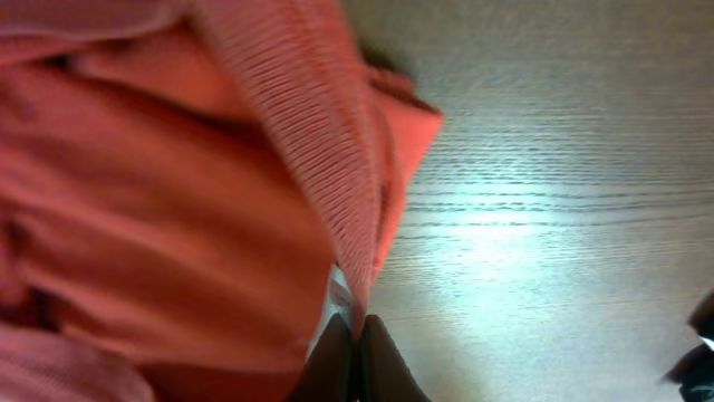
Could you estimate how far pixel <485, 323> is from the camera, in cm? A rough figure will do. ~26 centimeters
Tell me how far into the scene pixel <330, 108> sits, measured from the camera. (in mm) ~132 millimeters
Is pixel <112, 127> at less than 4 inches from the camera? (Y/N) N
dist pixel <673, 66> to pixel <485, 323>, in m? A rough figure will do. ~0.19 meters
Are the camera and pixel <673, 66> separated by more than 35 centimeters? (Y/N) N
